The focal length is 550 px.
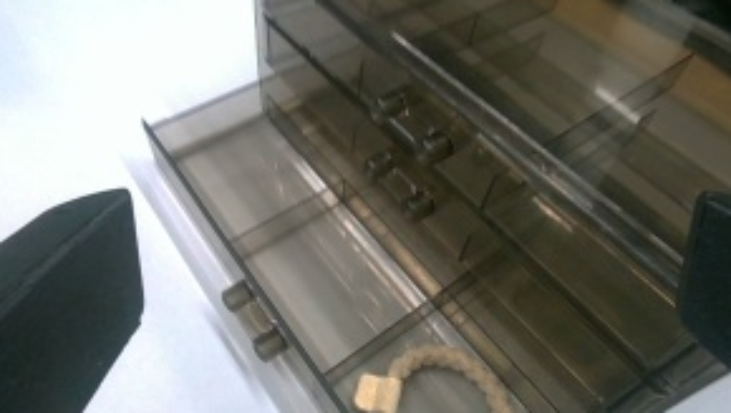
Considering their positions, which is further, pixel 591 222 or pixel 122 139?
pixel 122 139

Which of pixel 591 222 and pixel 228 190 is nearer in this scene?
pixel 591 222

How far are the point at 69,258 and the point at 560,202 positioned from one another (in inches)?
5.30

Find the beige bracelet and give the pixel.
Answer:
(444, 404)

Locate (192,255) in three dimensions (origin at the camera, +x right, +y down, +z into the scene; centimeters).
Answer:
(-8.0, 2.3, 25.4)

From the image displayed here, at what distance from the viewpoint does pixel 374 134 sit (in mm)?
227

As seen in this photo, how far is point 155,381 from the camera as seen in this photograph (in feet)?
0.713

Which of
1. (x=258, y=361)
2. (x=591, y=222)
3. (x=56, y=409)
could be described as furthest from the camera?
(x=258, y=361)

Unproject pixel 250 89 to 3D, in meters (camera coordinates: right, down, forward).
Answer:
(-0.061, -0.062, 0.286)

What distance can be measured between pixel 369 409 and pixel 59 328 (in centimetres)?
16.7

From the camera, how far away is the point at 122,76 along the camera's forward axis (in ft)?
1.066

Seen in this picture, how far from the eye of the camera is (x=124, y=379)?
8.51 inches

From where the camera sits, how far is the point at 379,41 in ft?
0.650

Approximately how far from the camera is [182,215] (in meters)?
0.267

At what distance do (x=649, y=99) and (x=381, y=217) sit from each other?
13.0 centimetres

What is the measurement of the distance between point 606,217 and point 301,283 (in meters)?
0.138

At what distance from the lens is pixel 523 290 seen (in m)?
0.197

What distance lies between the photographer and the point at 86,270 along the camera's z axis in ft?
0.235
